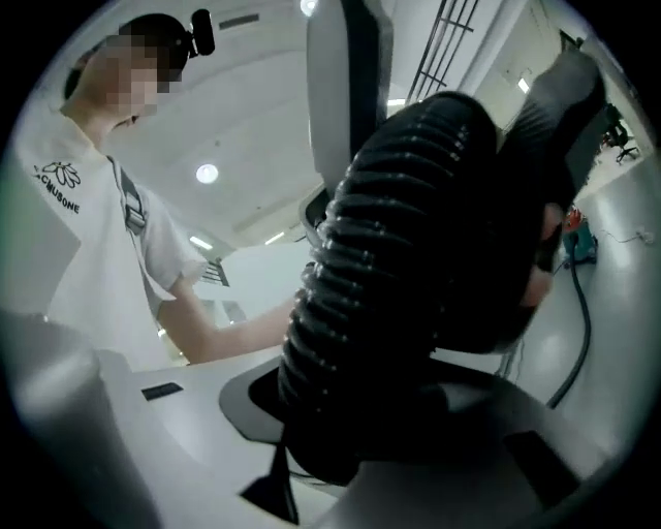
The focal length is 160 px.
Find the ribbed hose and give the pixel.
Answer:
(403, 269)

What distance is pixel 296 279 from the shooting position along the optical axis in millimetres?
4119

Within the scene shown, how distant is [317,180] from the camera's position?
634.4 cm
